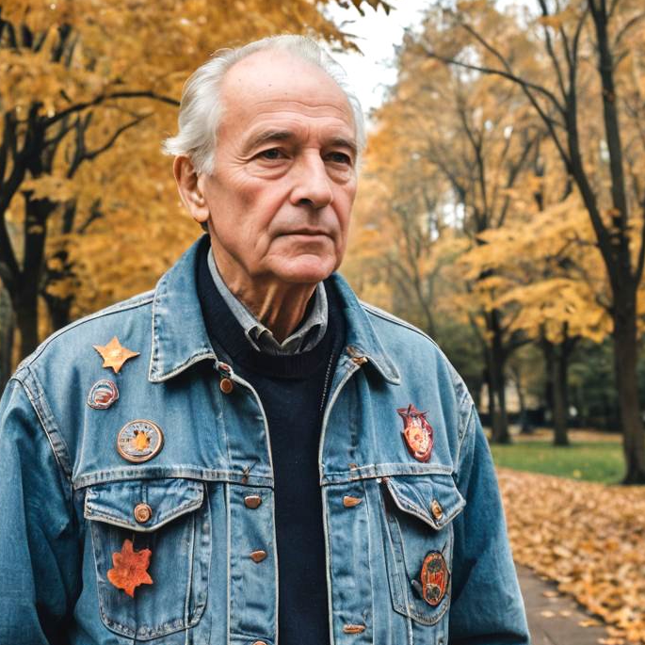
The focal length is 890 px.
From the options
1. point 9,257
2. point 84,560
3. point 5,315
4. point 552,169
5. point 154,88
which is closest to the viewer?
point 84,560

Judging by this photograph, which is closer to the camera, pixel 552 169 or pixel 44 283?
pixel 44 283

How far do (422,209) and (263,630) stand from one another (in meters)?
29.6

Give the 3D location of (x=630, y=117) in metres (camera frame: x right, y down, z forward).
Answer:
(6.30, -4.20, 18.12)

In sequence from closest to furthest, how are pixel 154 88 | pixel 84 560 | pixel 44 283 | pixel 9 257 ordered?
pixel 84 560, pixel 154 88, pixel 9 257, pixel 44 283

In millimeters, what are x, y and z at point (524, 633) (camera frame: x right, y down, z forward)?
(421, 650, 1900)

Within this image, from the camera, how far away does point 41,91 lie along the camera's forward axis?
329 inches

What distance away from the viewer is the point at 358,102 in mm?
2009

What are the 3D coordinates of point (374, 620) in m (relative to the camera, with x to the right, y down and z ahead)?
(0.09, 0.54, 1.64)

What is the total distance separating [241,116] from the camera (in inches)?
72.2

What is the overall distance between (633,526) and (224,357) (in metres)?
9.33

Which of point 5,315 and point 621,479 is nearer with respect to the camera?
point 621,479

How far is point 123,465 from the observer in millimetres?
1598

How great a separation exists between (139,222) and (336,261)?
44.3ft

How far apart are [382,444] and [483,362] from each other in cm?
3451

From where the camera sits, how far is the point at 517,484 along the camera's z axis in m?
15.9

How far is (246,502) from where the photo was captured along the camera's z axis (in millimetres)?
1612

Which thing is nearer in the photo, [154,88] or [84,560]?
[84,560]

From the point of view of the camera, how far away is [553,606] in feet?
23.2

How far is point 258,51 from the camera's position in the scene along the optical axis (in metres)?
1.86

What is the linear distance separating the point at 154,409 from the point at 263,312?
1.09 ft

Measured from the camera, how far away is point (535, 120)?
23183 mm

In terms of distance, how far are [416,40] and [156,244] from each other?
5.82 m
